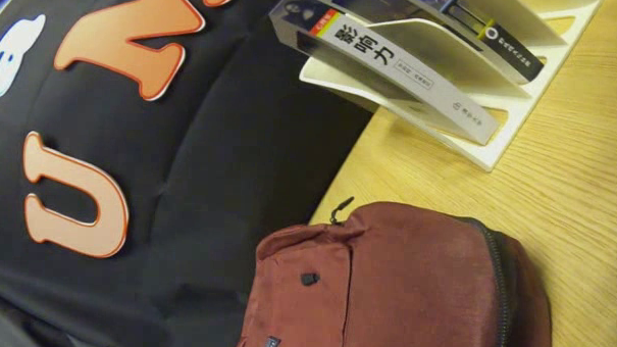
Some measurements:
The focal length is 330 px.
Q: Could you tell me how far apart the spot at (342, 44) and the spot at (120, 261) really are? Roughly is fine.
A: The distance separating the spot at (342, 44) and the spot at (120, 261) is roughly 72 cm.
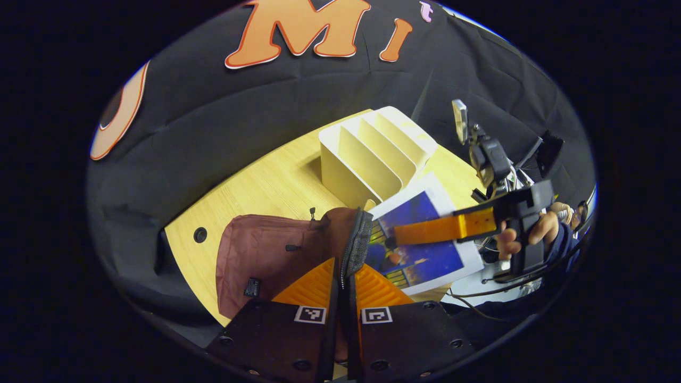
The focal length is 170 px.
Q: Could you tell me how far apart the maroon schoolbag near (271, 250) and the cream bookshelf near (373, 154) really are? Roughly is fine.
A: The distance separating the maroon schoolbag near (271, 250) and the cream bookshelf near (373, 154) is roughly 33 cm.
